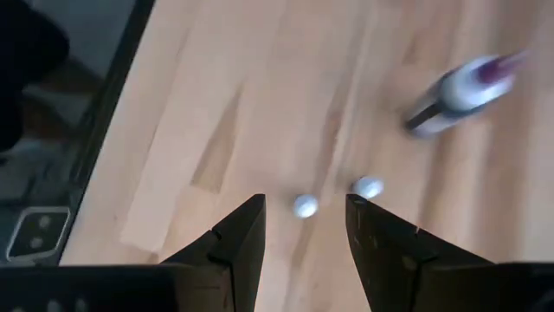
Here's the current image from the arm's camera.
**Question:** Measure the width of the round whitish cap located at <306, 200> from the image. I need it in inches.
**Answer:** 0.7 inches

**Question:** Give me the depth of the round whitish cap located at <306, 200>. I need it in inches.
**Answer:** 8.7 inches

